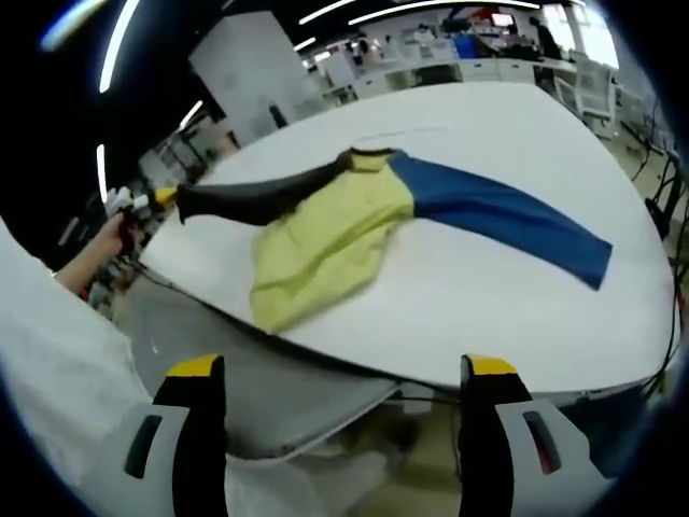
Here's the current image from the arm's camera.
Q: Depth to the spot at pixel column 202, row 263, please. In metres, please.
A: 0.551 metres.
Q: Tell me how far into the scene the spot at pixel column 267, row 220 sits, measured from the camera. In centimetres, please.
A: 45.5 centimetres.
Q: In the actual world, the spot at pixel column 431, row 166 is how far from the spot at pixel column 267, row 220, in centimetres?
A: 34.1 centimetres.
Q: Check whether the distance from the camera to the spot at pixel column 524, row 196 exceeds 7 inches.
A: Yes.
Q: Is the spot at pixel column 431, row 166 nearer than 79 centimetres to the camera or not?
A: Yes.
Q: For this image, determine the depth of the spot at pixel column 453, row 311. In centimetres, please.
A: 21.9 centimetres.
